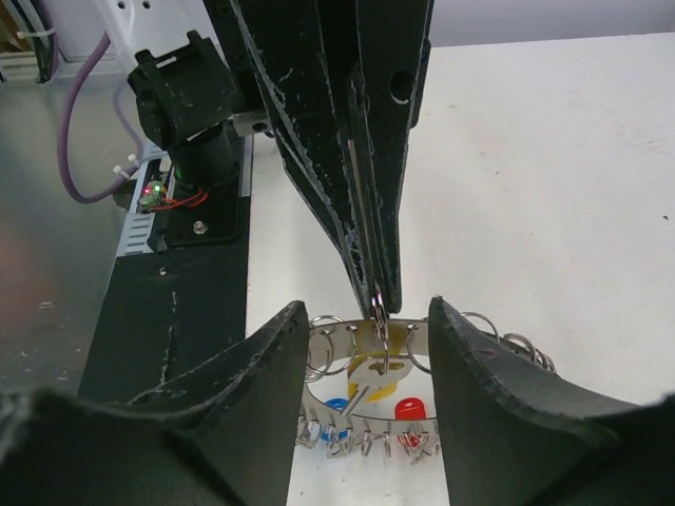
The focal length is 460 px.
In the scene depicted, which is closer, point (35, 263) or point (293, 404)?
point (293, 404)

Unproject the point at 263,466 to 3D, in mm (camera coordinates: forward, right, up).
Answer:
(81, -13, -38)

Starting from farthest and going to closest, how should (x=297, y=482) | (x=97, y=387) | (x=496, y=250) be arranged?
(x=496, y=250)
(x=97, y=387)
(x=297, y=482)

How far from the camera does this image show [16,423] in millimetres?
33

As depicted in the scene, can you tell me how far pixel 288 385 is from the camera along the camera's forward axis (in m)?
0.101

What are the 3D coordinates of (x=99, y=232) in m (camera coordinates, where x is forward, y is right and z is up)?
(0.475, -0.238, 0.021)

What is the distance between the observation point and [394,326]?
6.56 inches

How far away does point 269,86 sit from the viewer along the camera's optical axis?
0.424 ft

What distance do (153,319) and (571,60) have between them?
647 mm

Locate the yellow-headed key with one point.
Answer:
[377,395]

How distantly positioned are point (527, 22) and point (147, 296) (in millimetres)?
717

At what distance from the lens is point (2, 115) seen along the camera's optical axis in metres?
0.615

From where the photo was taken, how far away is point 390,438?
321 mm

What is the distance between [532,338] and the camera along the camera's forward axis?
1.189ft

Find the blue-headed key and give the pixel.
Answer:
(335, 403)

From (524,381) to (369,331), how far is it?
3.57 inches

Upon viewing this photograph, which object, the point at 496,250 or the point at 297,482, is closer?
the point at 297,482

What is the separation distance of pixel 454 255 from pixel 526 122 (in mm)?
243

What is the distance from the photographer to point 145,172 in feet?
1.739
